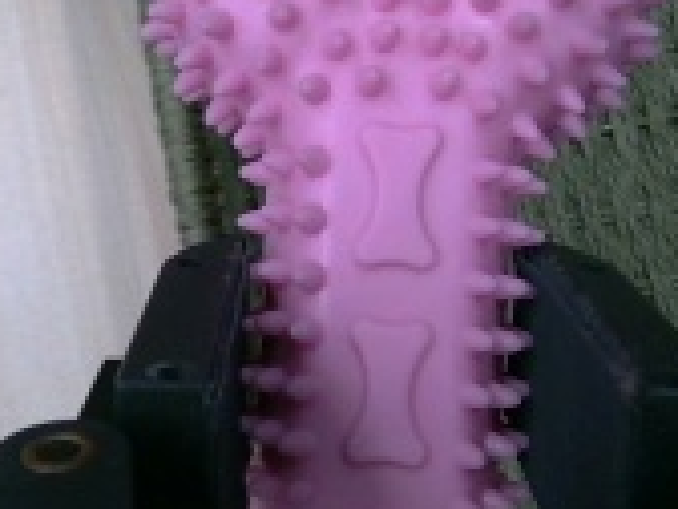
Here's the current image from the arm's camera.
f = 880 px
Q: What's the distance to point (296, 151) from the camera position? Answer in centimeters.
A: 8.0 cm
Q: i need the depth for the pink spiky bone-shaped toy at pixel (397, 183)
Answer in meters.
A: 0.078 m
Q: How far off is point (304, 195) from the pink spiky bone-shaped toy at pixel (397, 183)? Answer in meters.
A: 0.008 m
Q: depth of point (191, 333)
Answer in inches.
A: 3.0 in
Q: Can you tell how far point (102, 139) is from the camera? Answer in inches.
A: 11.1 in
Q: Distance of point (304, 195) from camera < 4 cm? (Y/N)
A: N
